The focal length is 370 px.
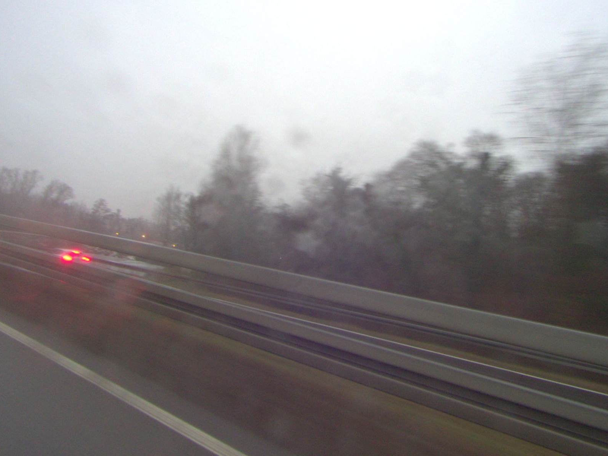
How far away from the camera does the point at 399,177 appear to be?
5523 cm

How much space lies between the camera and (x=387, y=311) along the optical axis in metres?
21.0

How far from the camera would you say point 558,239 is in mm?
25259

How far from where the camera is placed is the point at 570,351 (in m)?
15.7

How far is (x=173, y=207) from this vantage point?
94.9ft

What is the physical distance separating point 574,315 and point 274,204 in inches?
1751

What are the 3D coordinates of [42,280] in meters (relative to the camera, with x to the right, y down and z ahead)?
(-4.52, 0.88, 6.61)

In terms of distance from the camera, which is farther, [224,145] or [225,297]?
[224,145]

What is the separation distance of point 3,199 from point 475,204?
51.5 meters

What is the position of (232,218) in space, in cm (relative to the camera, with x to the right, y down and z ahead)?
(-962, -126, 5085)

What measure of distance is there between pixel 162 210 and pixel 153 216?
2.45 feet

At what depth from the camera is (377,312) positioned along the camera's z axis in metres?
21.1

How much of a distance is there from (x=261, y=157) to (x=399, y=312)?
115ft

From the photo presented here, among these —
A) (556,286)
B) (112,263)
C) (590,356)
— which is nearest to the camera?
(112,263)

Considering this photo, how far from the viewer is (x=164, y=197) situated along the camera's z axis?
28.6m

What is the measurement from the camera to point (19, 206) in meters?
16.9

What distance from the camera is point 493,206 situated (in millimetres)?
33140

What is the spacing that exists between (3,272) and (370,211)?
39261 mm

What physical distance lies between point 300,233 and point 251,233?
2043 cm

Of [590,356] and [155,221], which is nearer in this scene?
[590,356]

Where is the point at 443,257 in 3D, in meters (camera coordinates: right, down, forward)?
(13.68, 2.80, 36.33)

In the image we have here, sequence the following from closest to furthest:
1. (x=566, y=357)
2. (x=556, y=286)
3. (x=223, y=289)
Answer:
(x=223, y=289)
(x=566, y=357)
(x=556, y=286)
